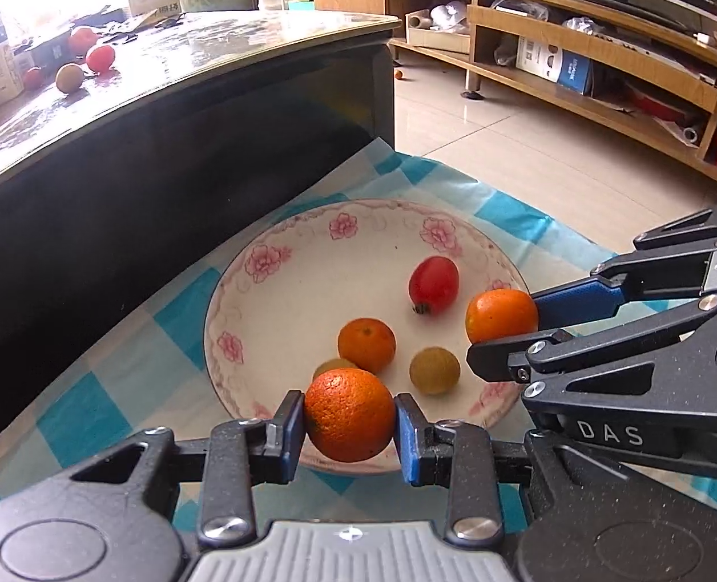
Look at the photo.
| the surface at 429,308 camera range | 9.6 in. |
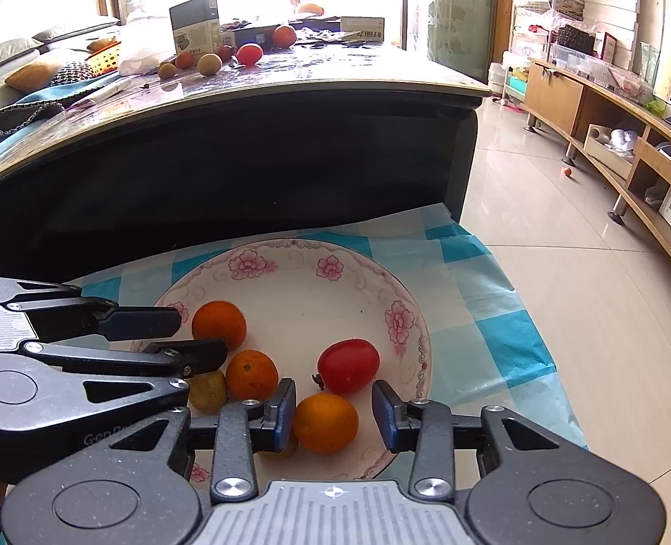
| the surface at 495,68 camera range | 69.1 in. |
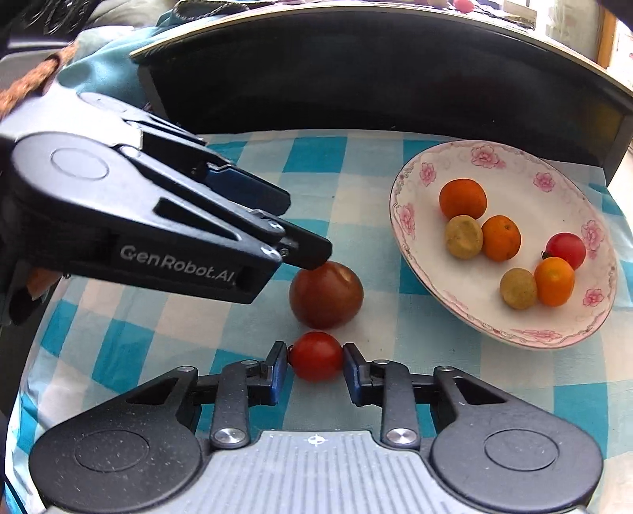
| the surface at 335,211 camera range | 9.0 in. |
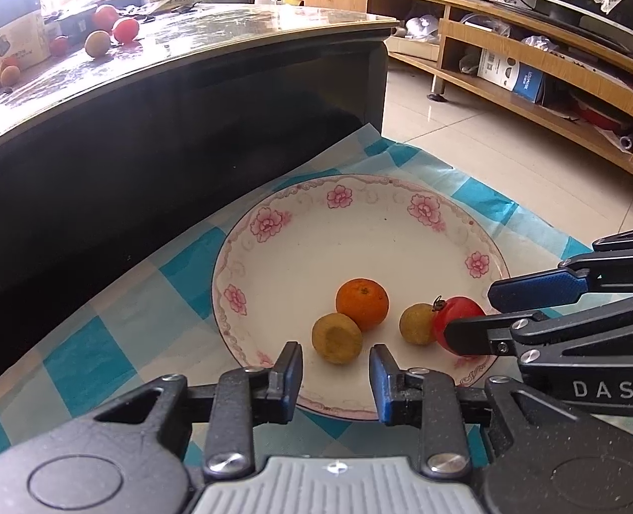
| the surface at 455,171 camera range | 13.5 in. |
